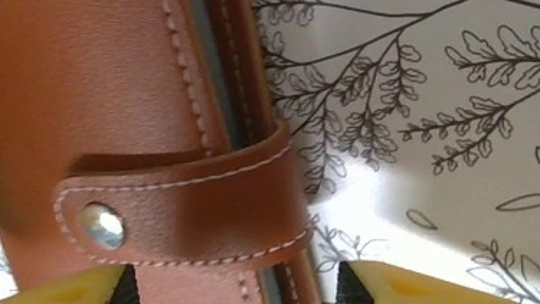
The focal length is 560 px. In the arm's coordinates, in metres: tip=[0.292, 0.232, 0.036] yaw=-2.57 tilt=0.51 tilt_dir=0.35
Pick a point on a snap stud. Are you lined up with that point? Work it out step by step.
Snap stud: pixel (104, 226)
Spot straight below the gripper: (249, 273)
Offset right in the image: about -0.027 m
Offset up in the image: about 0.004 m
Image right, in the arm's axes = (cos(yaw), sin(yaw)) = (cos(-2.57), sin(-2.57)) = (-0.841, -0.541)
Image up, in the arm's axes = (-sin(yaw), cos(yaw)) = (0.541, -0.841)
Move = offset right * image right + offset up * image up = -0.027 * (-0.841, -0.541) + 0.004 * (0.541, -0.841) = (0.025, 0.011) m
New position = tip + move = (0.292, 0.232) + (0.025, 0.011) = (0.317, 0.243) m
Distance to move = sqrt(0.025^2 + 0.011^2) = 0.027 m
Lined up (within 0.02 m)? 0.027 >= 0.02, so no
